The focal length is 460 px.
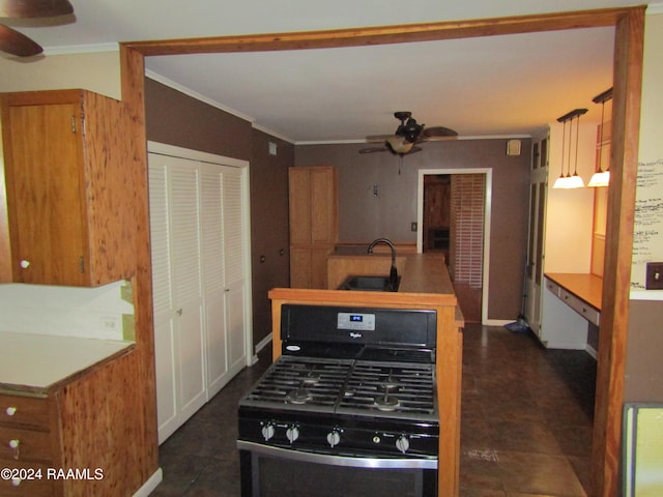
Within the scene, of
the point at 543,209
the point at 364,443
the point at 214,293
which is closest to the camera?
the point at 364,443

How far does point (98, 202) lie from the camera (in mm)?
2201

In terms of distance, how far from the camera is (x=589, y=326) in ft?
16.5

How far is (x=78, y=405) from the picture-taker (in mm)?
2111

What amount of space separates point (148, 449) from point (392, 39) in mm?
2560

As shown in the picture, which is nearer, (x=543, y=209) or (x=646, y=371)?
(x=646, y=371)

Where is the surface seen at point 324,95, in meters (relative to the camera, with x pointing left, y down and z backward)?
(0.05, -1.21, -3.63)

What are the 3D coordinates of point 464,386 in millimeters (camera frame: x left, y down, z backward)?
(-1190, 1236, -4098)

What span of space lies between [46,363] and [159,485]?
1.05 metres

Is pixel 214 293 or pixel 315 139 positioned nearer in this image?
pixel 214 293

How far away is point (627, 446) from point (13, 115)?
326 centimetres

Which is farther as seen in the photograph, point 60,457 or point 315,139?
point 315,139

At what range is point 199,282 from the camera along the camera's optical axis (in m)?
3.65

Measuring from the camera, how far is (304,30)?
7.03ft

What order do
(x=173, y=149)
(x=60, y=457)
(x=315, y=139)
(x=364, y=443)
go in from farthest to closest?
(x=315, y=139) > (x=173, y=149) > (x=60, y=457) > (x=364, y=443)

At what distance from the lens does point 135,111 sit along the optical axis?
96.7 inches

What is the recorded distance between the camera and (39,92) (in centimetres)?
214

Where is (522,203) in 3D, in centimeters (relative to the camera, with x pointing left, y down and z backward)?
(-247, -58, -592)

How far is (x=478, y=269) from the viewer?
8523 mm

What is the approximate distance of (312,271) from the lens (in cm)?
606

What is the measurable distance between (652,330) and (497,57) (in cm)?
166

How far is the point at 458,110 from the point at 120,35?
9.71 ft

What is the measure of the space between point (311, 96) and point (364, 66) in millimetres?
919
